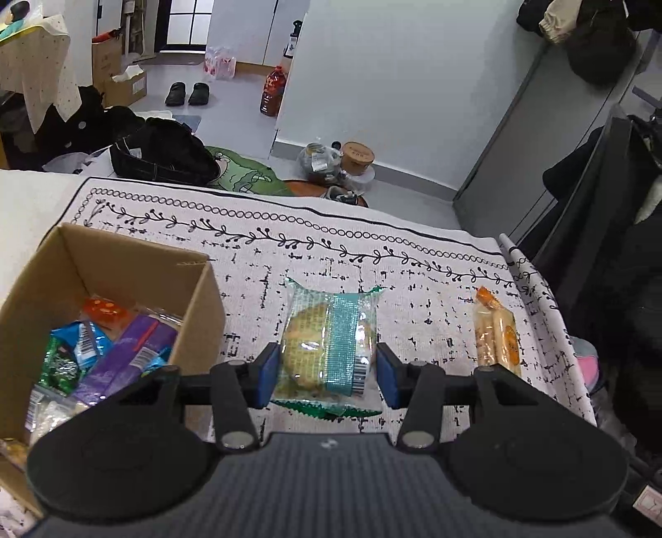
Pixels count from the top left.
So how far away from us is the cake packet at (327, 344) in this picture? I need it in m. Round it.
0.14 m.
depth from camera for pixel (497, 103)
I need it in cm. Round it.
98 cm.
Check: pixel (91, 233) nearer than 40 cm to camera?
Yes.
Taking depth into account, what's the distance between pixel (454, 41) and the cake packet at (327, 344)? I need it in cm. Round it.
122 cm.
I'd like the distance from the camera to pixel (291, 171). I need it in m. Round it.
1.19 m.
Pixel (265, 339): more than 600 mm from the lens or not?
No.
